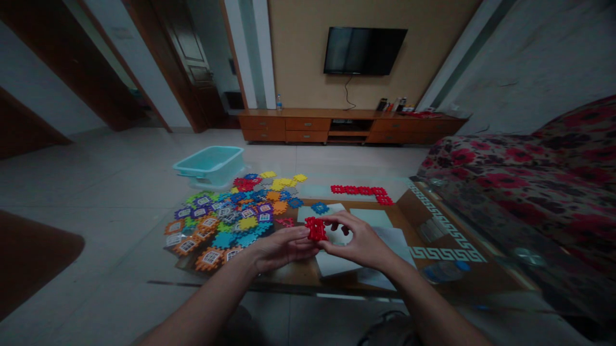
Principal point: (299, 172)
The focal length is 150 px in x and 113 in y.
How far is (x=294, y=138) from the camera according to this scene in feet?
6.077

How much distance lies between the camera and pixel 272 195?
0.558 meters

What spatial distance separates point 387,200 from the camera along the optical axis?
0.559 metres

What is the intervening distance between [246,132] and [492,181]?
6.726 feet

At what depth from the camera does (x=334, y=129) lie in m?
1.931

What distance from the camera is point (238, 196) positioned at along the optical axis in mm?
553

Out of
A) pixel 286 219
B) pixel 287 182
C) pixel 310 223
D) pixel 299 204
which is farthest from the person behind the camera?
pixel 287 182

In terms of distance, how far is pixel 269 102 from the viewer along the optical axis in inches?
71.44

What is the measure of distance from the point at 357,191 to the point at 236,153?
558 millimetres

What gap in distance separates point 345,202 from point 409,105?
6.875 ft

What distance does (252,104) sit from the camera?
1.861 meters

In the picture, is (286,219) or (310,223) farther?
(286,219)

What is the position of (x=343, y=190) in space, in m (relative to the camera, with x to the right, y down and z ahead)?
(0.179, 0.097, 0.613)

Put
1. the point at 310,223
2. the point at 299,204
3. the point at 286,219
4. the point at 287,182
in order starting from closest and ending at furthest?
the point at 310,223 → the point at 286,219 → the point at 299,204 → the point at 287,182

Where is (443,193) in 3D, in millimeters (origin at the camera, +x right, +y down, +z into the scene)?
(1031, 203, 1067)

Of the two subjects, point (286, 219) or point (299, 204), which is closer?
point (286, 219)

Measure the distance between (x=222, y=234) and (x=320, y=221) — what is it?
0.311m

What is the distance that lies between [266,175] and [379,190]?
0.499 meters

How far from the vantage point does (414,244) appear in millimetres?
758

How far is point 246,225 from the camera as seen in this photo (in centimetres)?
43.5

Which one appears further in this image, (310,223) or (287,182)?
(287,182)

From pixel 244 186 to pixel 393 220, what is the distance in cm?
88.1

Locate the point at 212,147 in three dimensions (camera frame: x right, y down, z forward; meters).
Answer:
(-0.381, -0.141, 0.647)
